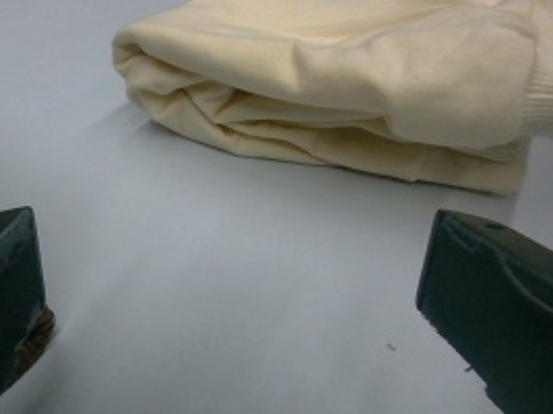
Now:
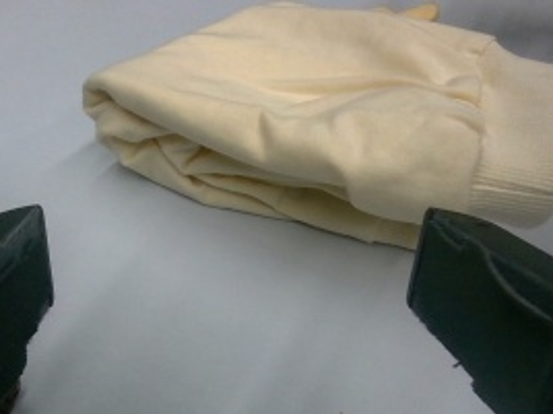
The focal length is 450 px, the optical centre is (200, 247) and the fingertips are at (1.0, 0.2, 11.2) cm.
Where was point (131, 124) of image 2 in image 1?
[160, 75]
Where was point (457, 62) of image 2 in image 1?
out of view
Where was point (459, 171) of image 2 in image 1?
[511, 79]
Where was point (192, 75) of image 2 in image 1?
[223, 22]
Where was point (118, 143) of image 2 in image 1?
[148, 97]
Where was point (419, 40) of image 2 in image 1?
out of view
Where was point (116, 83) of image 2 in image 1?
[146, 32]
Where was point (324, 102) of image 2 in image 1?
[359, 36]
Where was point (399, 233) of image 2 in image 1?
[443, 170]
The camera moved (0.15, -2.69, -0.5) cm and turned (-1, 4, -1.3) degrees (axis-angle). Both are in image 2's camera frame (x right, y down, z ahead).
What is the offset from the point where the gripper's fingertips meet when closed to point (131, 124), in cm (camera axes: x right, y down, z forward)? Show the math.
In image 1: (160, 75)
Lens distortion: small
Without the rotation = (160, 75) rotated by (1, -4, 1.3) degrees = (132, 63)
Disparity in y = 63 - 124 = -61 px
Pixels from centre = 63 - 247 = -184 px
Depth = (focal length * move down - pixels from centre * move ahead) / disparity = (450 * (-2.69) - (-184) * (-0.5)) / (-61) = (-1210.5 - 92) / (-61) = -1302.5 / (-61) = 21.4 cm
Right of the camera = (x - centre x) * depth / focal length = (131 - 200) * 21.4 / 450 = -3.3 cm
Down from the camera = (y - centre y) * depth / focal length = (124 - 247) * 21.4 / 450 = -5.8 cm
Offset = (right, down, depth) - fingertips = (-3.3, -5.8, 21.4) - (1.0, 0.2, 11.2) = (-4.3, -6.0, 10.2) cm
Between the fingers? no
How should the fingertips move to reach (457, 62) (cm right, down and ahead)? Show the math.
In image 1: out of view, so can't triangulate
Depth by eye ≈ 19.6 cm
Right of the camera ≈ 11.3 cm
Down from the camera ≈ -8.2 cm
Offset = (right, down, depth) - fingertips = (11.3, -8.2, 19.6) - (1.0, 0.2, 11.2) = (10.3, -8.4, 8.4) cm
Between the fingers? no
